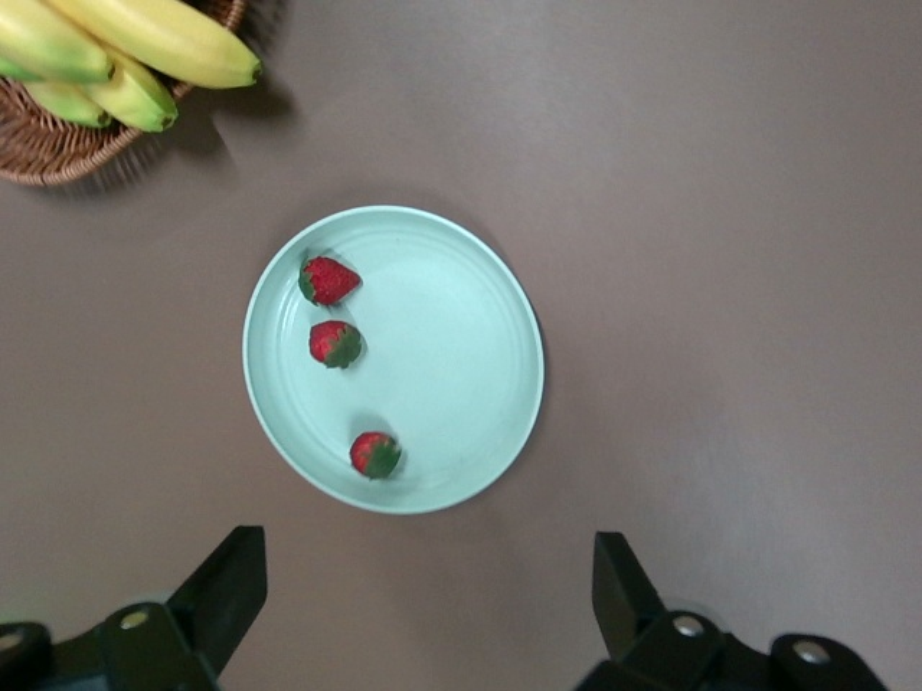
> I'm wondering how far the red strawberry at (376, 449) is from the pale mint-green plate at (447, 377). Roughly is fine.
7 centimeters
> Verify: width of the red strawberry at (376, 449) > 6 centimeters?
no
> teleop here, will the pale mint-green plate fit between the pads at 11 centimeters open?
no
